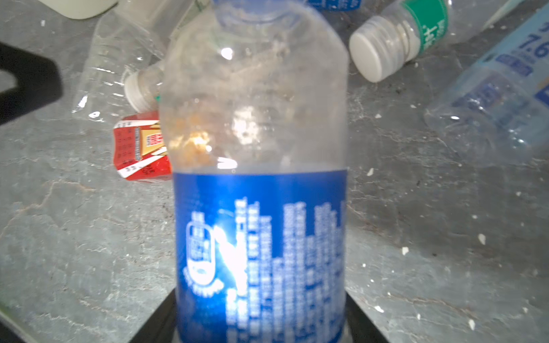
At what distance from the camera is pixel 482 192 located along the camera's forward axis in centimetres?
17.7

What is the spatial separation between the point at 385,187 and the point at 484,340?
114mm

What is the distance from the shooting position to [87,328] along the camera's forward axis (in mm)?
249

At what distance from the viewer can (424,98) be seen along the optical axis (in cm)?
19.2

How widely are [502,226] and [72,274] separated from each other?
16.80 inches

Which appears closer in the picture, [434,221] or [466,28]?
[466,28]

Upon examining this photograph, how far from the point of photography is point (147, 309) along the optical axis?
23.2cm

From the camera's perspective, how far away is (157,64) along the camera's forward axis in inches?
8.37

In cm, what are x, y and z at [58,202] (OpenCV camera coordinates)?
(-28.5, 3.8, 27.9)

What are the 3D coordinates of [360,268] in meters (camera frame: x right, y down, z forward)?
(0.069, 0.074, 0.190)

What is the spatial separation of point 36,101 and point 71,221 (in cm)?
25.3

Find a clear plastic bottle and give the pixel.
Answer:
[257,113]

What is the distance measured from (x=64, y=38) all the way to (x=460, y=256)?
52.1cm

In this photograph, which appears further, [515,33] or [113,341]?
[113,341]

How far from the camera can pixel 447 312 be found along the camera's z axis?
0.175 meters

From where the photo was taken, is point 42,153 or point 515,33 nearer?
point 515,33

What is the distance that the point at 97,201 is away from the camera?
0.863 ft

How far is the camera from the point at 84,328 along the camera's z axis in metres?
0.250
